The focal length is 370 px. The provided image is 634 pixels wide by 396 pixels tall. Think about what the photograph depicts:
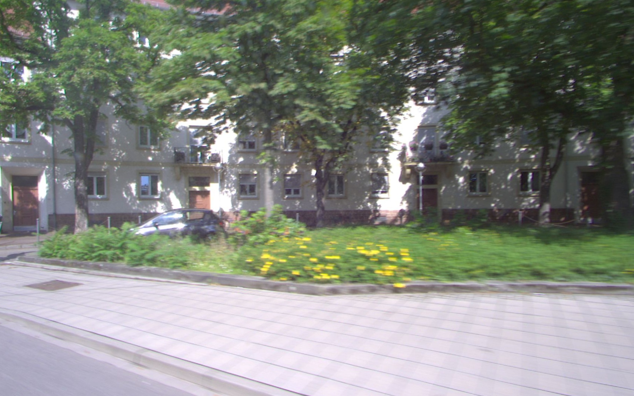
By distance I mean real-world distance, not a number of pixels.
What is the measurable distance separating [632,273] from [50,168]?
24860mm

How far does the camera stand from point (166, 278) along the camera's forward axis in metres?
7.04

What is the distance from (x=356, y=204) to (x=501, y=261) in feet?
63.9

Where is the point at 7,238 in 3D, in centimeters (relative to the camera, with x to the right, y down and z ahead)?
(-1481, 185, 1688)

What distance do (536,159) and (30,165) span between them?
98.2ft

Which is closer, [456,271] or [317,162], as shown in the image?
[456,271]

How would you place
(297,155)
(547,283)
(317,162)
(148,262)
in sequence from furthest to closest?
(297,155)
(317,162)
(148,262)
(547,283)

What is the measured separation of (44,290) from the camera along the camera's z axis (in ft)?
21.9

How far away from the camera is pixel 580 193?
75.9 ft

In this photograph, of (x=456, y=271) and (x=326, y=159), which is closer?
(x=456, y=271)

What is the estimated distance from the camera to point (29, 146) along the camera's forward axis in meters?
19.8

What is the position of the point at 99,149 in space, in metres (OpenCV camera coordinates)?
(-11.18, -2.39, 18.45)

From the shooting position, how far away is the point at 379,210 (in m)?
25.2

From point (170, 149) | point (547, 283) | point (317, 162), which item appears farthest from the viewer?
point (170, 149)

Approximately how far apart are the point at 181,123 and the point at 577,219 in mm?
24084

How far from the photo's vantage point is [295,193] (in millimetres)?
29926

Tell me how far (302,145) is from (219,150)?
5517 millimetres

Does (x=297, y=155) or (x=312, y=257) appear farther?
(x=297, y=155)

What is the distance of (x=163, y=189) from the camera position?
2294 centimetres

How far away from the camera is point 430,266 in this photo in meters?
5.88

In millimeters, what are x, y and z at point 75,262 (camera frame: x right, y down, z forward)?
(-6054, 1553, 8889)

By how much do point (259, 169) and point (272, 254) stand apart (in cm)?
1867

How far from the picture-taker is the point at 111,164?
71.4ft
